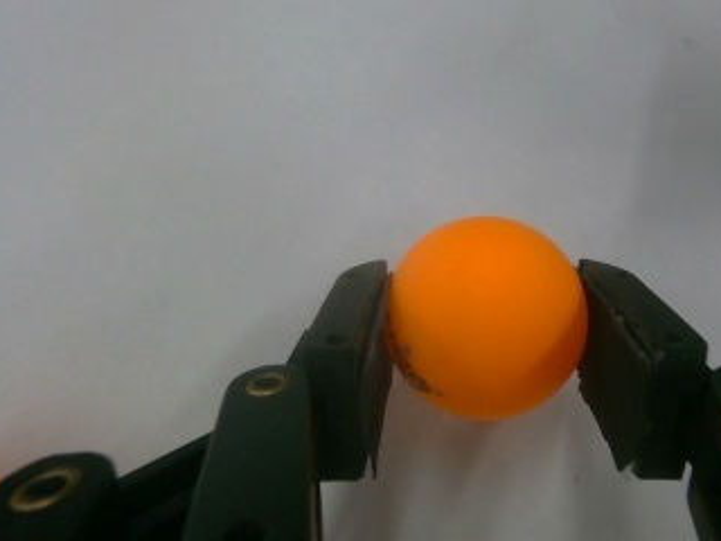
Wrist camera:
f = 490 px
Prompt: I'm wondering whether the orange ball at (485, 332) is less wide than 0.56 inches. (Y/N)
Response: N

